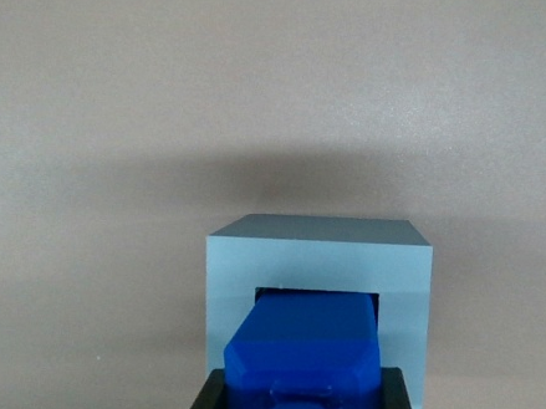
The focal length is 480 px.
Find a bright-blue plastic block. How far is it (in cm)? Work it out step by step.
Location: (302, 369)
Opposite edges: (228, 391), (379, 389)
Span in the image = √((379 − 228)² + (391 − 389)²) = 151 px
Physical span ≈ 4.3 cm
Depth = focal length × physical span ÷ span in the image = 480 × 4.3 ÷ 151 = 13.7 cm
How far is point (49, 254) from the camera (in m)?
0.276
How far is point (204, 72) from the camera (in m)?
0.264
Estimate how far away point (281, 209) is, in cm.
27.1
